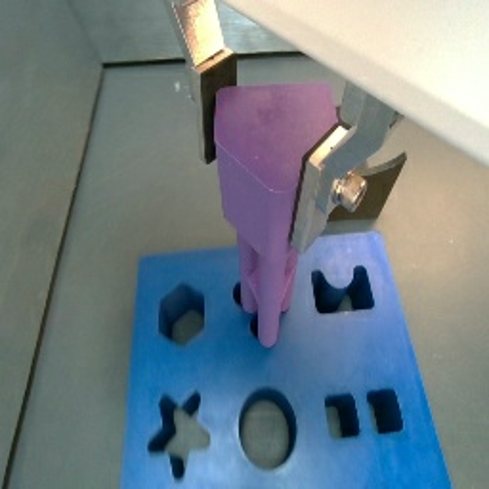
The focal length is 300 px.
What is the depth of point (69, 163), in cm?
37.1
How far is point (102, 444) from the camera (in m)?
0.261
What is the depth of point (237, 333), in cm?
24.5
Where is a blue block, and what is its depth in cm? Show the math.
Pixel: (360, 363)
Endpoints: (132, 361), (415, 361)
Span in pixels = 415 − 132 = 283 px
Real span ≈ 22.3 cm
Depth = focal length × real span ÷ span in pixels = 300 × 22.3 ÷ 283 = 23.6 cm
